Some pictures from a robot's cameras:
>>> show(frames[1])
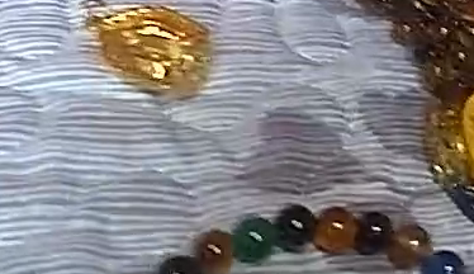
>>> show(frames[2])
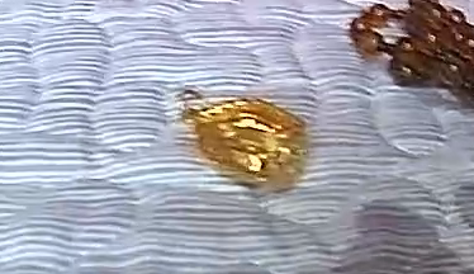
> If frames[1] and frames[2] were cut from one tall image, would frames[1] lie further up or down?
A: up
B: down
B
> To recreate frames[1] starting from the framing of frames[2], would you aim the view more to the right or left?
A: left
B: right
B
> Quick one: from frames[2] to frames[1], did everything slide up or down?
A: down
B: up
B
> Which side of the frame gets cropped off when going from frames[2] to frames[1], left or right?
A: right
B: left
B
